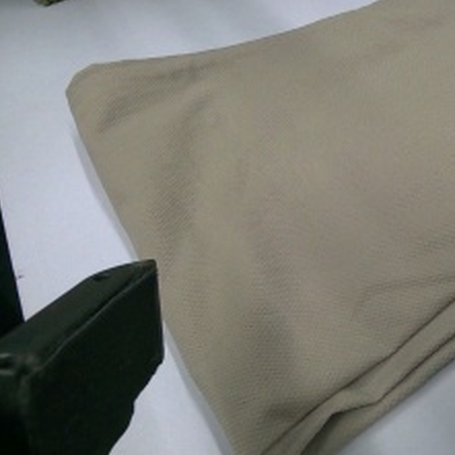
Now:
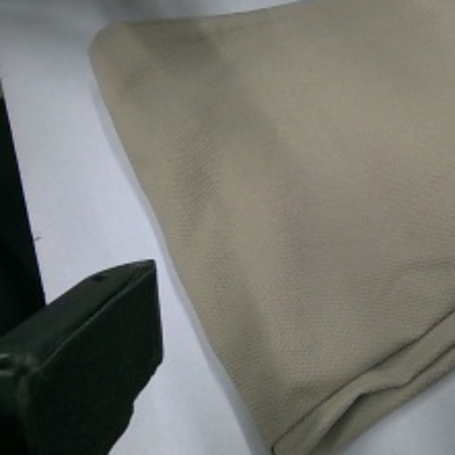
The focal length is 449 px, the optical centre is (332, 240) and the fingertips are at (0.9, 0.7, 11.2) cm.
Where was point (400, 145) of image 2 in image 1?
[368, 170]
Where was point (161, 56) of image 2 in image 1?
[137, 94]
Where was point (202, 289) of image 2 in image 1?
[180, 318]
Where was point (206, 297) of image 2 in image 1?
[184, 326]
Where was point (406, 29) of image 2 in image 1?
[371, 59]
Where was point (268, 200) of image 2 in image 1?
[242, 230]
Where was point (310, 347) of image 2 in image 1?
[283, 370]
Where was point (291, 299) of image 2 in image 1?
[265, 324]
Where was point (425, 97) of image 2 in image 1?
[390, 124]
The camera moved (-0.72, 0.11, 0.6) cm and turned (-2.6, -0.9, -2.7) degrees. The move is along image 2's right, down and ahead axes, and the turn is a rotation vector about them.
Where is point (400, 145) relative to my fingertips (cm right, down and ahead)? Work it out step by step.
Match in image 1: (368, 170)
Lens distortion: small
Corrected for the turn = (368, 170) rotated by (2.6, 0.9, 2.7) degrees = (379, 151)
Disparity in x = 379 − 400 = -21 px
Pixels from centre = 379 − 332 = 47 px
Depth = (focal length × move right − pixels from centre × move ahead) ÷ disparity = (449 × (-0.72) − 47 × 0.6) ÷ (-21) = (-323.28 − 28.2) ÷ (-21) = -351.48 ÷ (-21) = 16.7 cm
Right of the camera = (x − centre x) × depth ÷ focal length = (400 − 332) × 16.7 ÷ 449 = 2.5 cm
Down from the camera = (y − centre y) × depth ÷ focal length = (145 − 240) × 16.7 ÷ 449 = -3.5 cm
Offset = (right, down, depth) − fingertips = (2.5, -3.5, 16.7) − (0.9, 0.7, 11.2) = (1.6, -4.2, 5.5) cm
Between the fingers? no
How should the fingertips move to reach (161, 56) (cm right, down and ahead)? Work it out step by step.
Match in image 1: (137, 94)
Lens distortion: small
Corrected for the turn = (137, 94) rotated by (2.6, 0.9, 2.7) degrees = (150, 63)
Disparity in x = 150 − 161 = -11 px
Pixels from centre = 150 − 332 = -182 px
Depth = (focal length × move right − pixels from centre × move ahead) ÷ disparity = (449 × (-0.72) − (-182) × 0.6) ÷ (-11) = (-323.28 − (-109.2)) ÷ (-11) = -214.08 ÷ (-11) = 19.5 cm
Right of the camera = (x − centre x) × depth ÷ focal length = (161 − 332) × 19.5 ÷ 449 = -7.4 cm
Down from the camera = (y − centre y) × depth ÷ focal length = (56 − 240) × 19.5 ÷ 449 = -8.0 cm
Offset = (right, down, depth) − fingertips = (-7.4, -8.0, 19.5) − (0.9, 0.7, 11.2) = (-8.3, -8.7, 8.3) cm
Between the fingers? no
